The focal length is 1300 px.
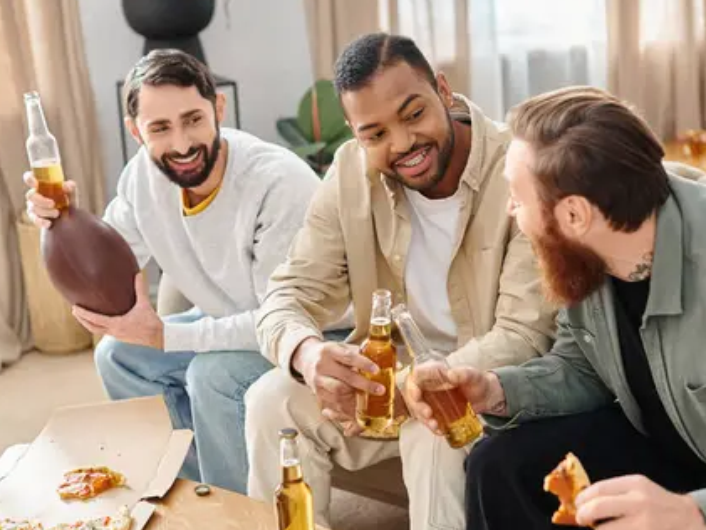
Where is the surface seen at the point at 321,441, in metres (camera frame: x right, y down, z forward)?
(-0.06, 0.32, 2.35)

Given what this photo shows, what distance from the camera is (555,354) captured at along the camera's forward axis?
209 cm

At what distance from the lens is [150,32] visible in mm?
3871

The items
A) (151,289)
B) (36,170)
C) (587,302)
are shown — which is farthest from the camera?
(151,289)

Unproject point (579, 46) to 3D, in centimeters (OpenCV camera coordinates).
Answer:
(78, -75, 448)

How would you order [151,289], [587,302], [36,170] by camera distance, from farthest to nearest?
[151,289] > [36,170] > [587,302]

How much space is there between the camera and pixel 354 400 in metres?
2.19

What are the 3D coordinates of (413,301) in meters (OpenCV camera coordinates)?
(0.11, 0.07, 2.46)

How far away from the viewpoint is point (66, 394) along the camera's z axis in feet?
12.2

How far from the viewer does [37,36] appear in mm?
3874

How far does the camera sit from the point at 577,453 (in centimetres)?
197

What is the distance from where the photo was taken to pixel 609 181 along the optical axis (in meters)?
1.74

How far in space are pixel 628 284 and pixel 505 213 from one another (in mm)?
451

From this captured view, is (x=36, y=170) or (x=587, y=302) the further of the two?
(x=36, y=170)

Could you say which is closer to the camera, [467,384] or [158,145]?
[467,384]

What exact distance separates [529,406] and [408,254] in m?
0.52

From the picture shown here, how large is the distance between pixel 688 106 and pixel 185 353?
7.67 feet

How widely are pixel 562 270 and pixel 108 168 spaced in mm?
2650

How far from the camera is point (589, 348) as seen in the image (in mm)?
2009

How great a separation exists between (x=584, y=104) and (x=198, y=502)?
851 mm

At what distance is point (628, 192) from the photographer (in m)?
1.75

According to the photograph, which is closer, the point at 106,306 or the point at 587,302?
the point at 587,302

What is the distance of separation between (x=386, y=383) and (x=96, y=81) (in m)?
2.37
